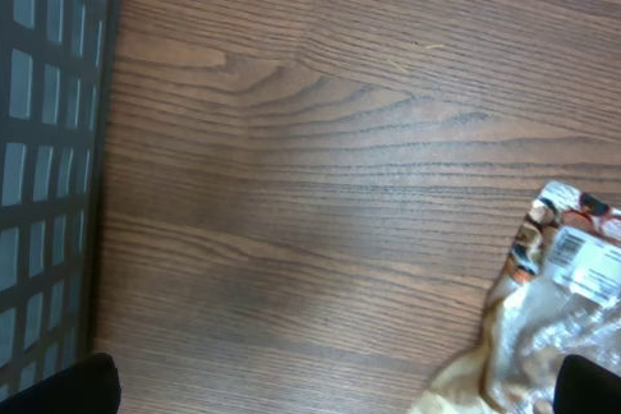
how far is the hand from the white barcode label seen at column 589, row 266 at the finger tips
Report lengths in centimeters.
29.4 centimeters
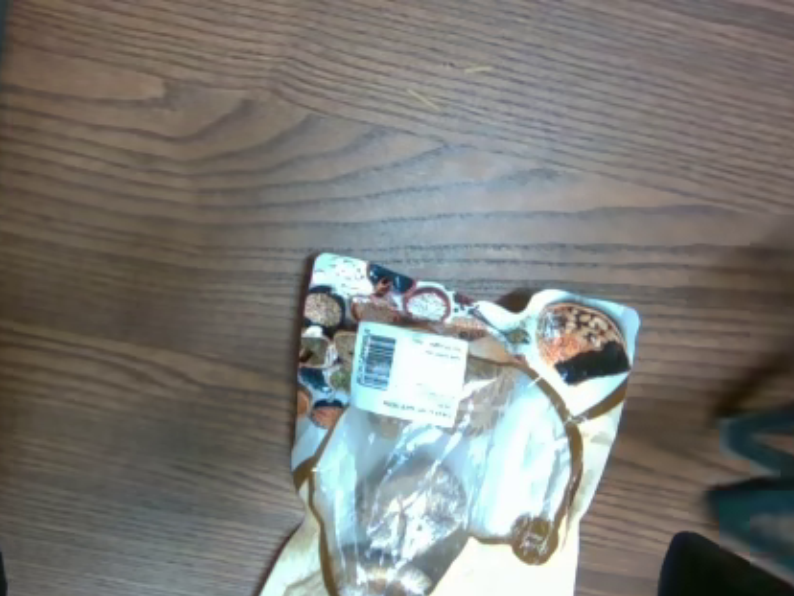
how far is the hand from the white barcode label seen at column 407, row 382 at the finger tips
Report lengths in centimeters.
19.5 centimeters
